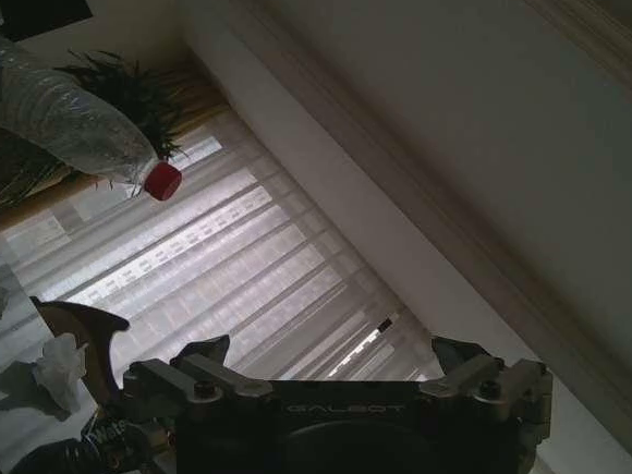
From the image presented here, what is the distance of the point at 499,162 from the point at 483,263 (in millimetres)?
511

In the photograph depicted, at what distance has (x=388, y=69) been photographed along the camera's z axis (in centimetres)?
210.1

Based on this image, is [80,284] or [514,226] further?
[80,284]

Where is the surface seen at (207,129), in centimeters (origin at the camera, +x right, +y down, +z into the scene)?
(-81.6, -81.4, 322.1)

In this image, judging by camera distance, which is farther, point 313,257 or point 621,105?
point 313,257

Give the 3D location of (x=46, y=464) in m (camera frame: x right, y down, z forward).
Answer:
(-0.262, 0.222, 0.404)

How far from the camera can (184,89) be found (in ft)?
10.292

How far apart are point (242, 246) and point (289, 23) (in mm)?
1405

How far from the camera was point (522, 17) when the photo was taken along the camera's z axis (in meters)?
1.520

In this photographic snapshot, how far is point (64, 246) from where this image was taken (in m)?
2.647

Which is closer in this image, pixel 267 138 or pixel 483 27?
pixel 483 27

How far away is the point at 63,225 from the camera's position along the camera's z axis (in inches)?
107.66

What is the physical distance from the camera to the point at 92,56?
2.724 meters

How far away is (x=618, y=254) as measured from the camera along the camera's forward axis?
5.560ft

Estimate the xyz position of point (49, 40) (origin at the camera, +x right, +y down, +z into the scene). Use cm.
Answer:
(-157.5, -116.1, 250.5)

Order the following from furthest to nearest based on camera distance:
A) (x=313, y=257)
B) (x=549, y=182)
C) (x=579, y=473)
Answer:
(x=313, y=257)
(x=579, y=473)
(x=549, y=182)

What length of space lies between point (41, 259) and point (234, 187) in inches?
51.14

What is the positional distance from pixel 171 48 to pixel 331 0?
1487 mm

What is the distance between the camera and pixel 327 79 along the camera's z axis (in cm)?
245.8

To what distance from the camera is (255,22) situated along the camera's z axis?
100.61 inches

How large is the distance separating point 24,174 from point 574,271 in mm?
2674

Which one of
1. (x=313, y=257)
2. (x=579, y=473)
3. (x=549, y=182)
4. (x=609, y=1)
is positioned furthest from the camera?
(x=313, y=257)

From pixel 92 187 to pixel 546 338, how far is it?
2.845m
